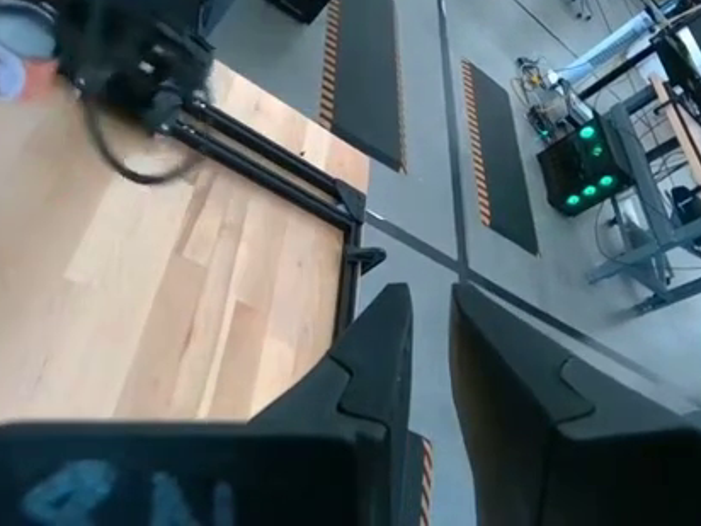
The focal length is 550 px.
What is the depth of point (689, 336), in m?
4.01
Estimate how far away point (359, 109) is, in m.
2.71
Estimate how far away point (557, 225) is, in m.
3.53
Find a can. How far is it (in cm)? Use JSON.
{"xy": [12, 63], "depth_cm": 44.4}
